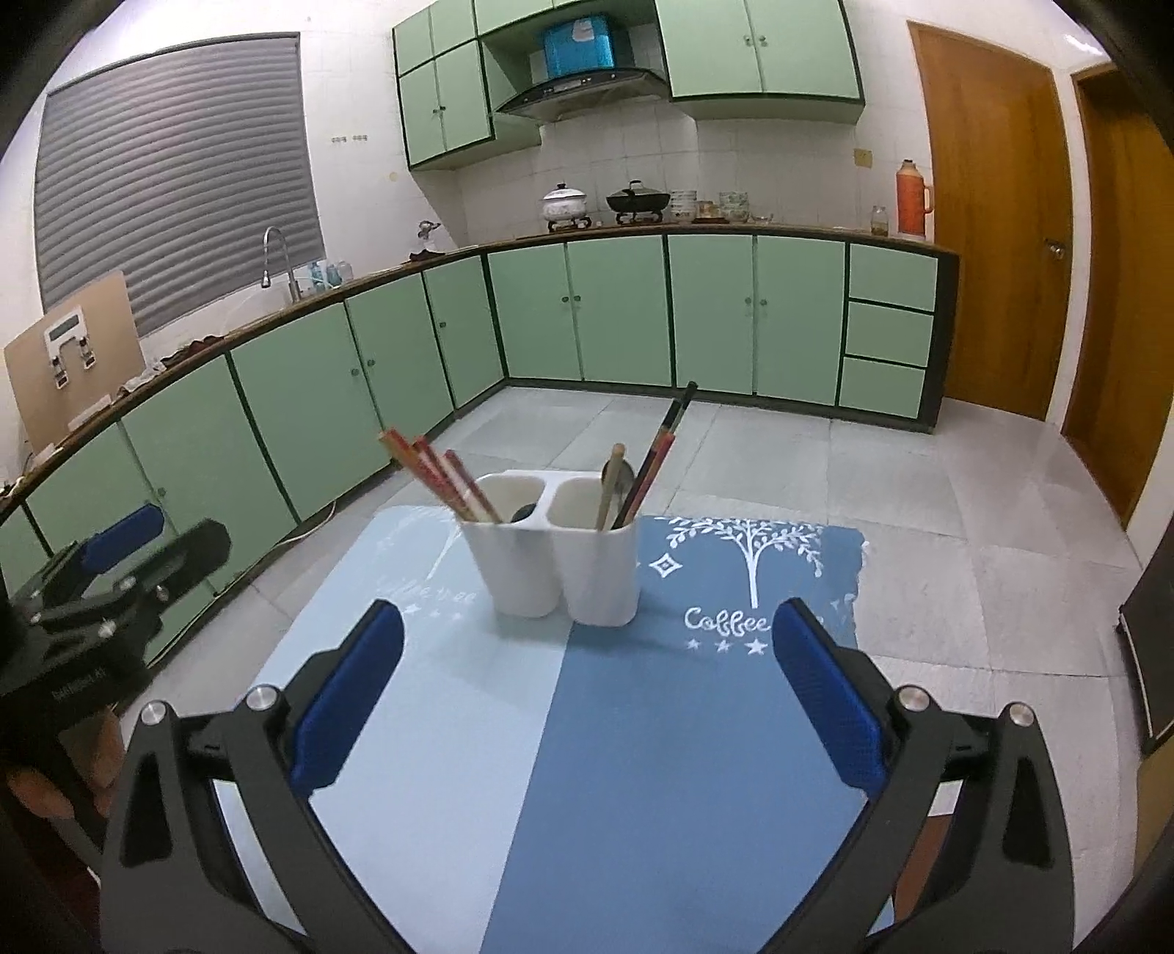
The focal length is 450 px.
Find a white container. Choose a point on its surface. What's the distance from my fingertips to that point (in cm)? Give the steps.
Where the fingertips would meet: at (592, 603), depth: about 12.9 cm
White container: at (596, 561), depth: about 34.7 cm
Ahead = object depth - fingertip depth = 34.7 - 12.9 = 21.8 cm
Right of the fingertips: about 0.5 cm
Down from the fingertips: about 2.7 cm
Total distance = sqrt(ahead^2 + right^2 + down^2) = sqrt(21.8^2 + 0.5^2 + 2.7^2) = 22.0 cm
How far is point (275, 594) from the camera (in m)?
1.191
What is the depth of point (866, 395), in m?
1.571
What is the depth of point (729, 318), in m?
1.686
